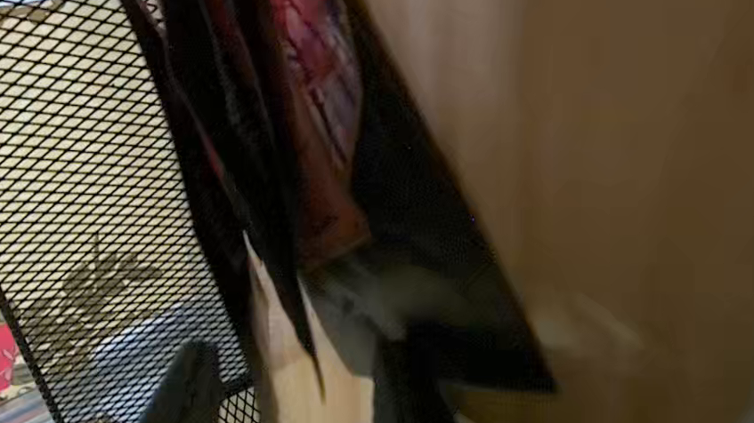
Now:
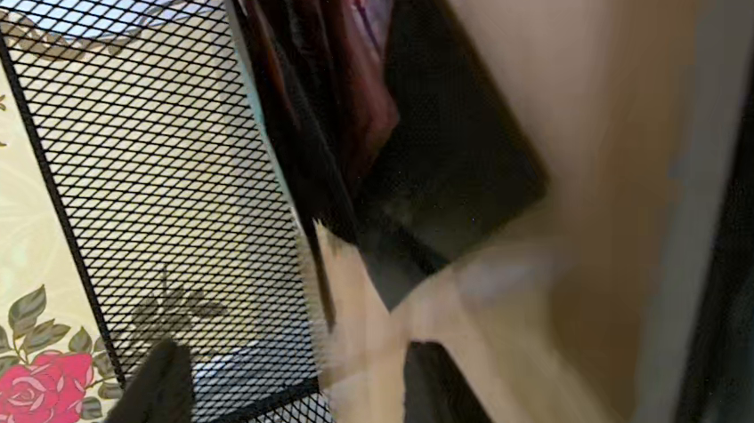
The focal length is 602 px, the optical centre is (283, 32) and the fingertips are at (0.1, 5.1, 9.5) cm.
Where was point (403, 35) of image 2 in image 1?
[374, 152]
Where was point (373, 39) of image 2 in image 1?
[335, 143]
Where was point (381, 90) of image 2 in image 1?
[344, 195]
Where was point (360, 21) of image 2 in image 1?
[316, 116]
